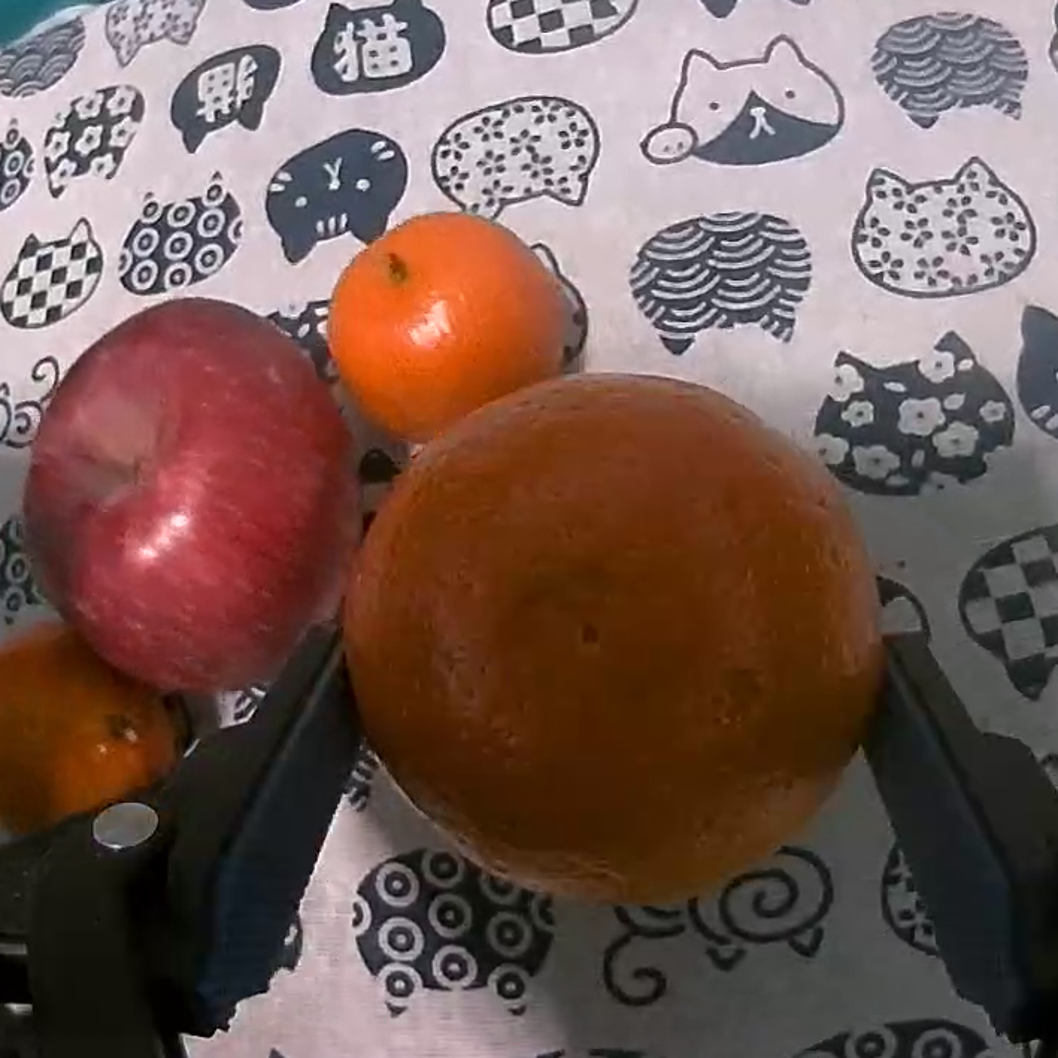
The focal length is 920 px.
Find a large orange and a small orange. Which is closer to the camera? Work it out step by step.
Large orange: pixel (612, 630), depth: about 8.9 cm
Small orange: pixel (67, 727), depth: about 14.4 cm
Comparison: 8.9 < 14.4
Closer to the camera: large orange
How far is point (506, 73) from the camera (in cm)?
22.8
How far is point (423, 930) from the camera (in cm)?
15.5
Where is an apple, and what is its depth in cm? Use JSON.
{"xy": [187, 496], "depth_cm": 14.0}
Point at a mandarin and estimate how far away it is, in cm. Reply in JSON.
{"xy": [440, 317], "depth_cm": 16.3}
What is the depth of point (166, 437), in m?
0.142
